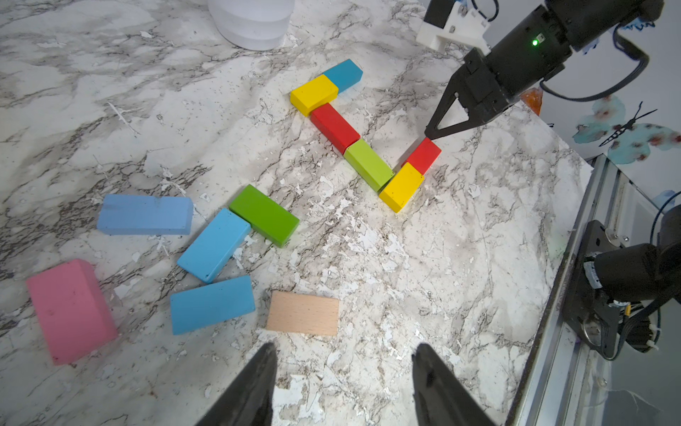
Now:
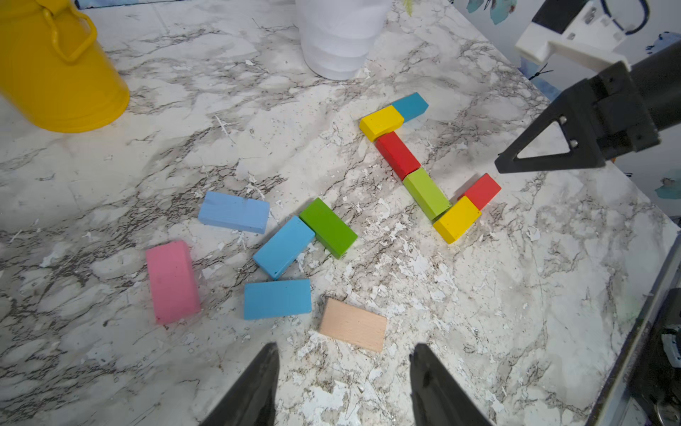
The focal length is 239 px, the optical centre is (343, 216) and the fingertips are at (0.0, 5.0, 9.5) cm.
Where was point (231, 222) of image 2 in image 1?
[144, 227]
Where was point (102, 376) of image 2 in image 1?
out of view
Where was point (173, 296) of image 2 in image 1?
[76, 327]
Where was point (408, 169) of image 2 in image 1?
[347, 141]
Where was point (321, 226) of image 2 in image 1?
[257, 215]
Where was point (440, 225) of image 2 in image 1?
[386, 196]
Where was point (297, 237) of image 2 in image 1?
[229, 231]
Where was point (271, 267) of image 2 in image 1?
[200, 270]
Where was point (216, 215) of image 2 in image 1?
[122, 222]
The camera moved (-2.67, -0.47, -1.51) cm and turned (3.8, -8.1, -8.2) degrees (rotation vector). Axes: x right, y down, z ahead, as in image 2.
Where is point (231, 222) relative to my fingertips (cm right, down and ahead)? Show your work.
Match in image 1: (144, 227)
Lens distortion: small
With the camera's turn undone = (144, 227) rotated by (-3.8, 8.1, 8.2) degrees = (195, 218)
Disparity in x = 195 − 231 = -36 px
Pixels from centre = 195 − 343 = -148 px
Depth = (focal length × move right − pixels from centre × move ahead) / disparity = (239 × (-2.67) − (-148) × (-1.51)) / (-36) = (-638.13 − 223.48) / (-36) = -861.61 / (-36) = 23.9 cm
Right of the camera = (x − centre x) × depth / focal length = (231 − 343) × 23.9 / 239 = -11.2 cm
Down from the camera = (y − centre y) × depth / focal length = (222 − 216) × 23.9 / 239 = 0.6 cm
From the fingertips = (right, down, depth) − fingertips = (-11.2, 0.6, 23.9) − (0.0, 5.0, 9.5) = (-11.2, -4.4, 14.4) cm
Would closing now pinch that exact spot? no
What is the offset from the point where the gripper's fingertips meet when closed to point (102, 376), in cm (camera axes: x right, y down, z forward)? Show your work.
Match in image 1: out of view, so can't triangulate
Estimated depth ≈ 17.8 cm
Right of the camera ≈ -18.1 cm
Down from the camera ≈ 11.2 cm
From the fingertips = (right, down, depth) − fingertips = (-18.1, 11.2, 17.8) − (0.0, 5.0, 9.5) = (-18.1, 6.2, 8.3) cm
Would closing now pinch that exact spot? no
